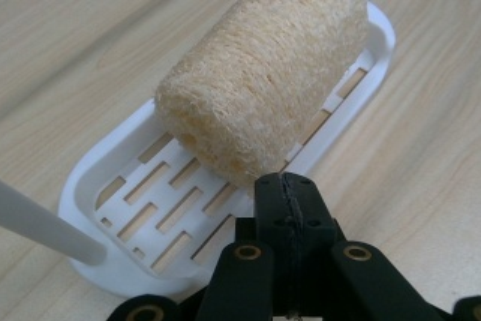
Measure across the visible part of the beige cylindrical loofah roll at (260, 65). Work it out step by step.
True size: about 4.5 cm
Edge pixels: (210, 31), (320, 107)
Size in pixels = sqrt((320 - 210)^2 + (107 - 31)^2) = 134 px
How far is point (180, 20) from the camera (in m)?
0.174
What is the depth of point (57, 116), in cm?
14.7
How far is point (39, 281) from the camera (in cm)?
11.6
